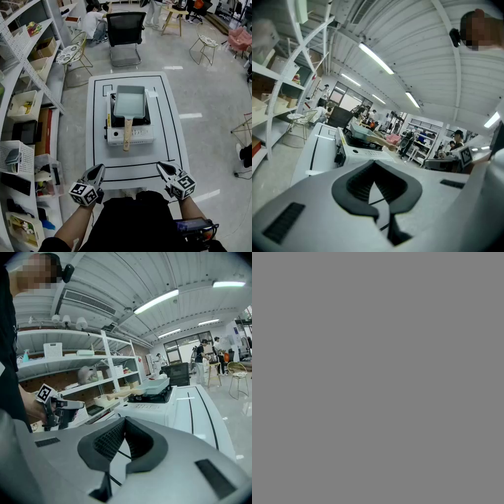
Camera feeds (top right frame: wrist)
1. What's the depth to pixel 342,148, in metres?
Looks like 0.26 metres.
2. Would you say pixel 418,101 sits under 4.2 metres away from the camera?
yes
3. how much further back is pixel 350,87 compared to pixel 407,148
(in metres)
Just about 1.17 metres.
